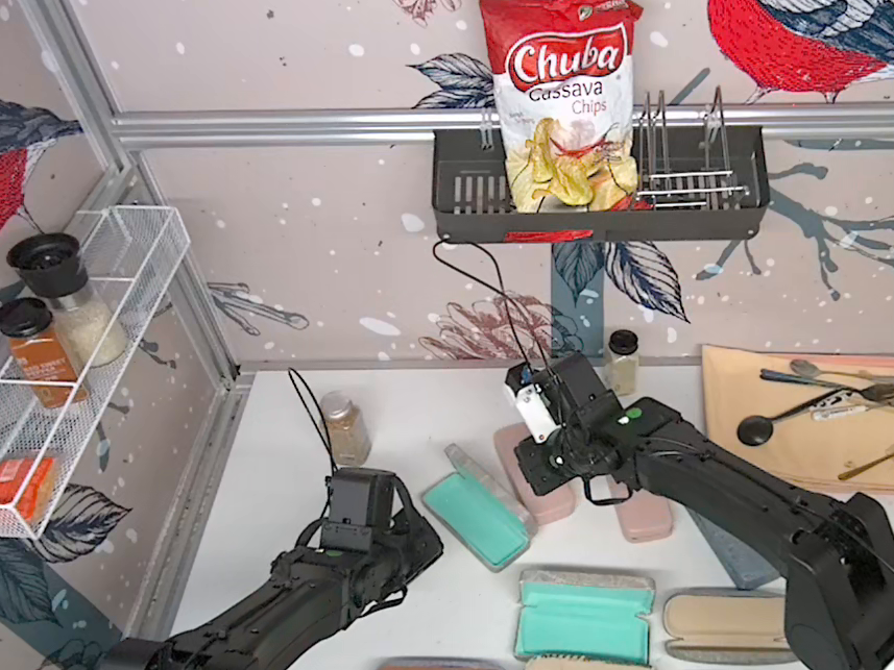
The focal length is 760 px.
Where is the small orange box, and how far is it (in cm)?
(27, 485), 65.2 cm
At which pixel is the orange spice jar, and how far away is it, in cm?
(37, 354), 71.0 cm
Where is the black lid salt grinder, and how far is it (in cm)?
(48, 265), 72.8 cm
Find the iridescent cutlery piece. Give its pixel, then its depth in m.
(798, 379), 1.205 m
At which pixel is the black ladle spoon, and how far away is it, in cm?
(754, 429), 113.6 cm
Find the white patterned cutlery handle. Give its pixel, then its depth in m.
(840, 404), 1.157 m
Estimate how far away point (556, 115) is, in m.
0.84
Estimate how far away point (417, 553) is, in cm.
84.6
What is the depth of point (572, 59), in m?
0.83
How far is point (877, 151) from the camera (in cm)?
102.3
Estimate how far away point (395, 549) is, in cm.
81.0
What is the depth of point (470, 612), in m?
0.96
